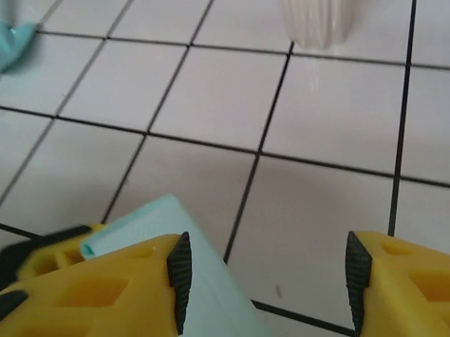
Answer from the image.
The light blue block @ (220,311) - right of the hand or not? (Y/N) N
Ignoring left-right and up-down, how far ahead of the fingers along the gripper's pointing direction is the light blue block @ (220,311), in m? 0.020 metres forward.
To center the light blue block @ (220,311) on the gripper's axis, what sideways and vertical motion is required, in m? 0.016 metres left, 0.050 metres down.
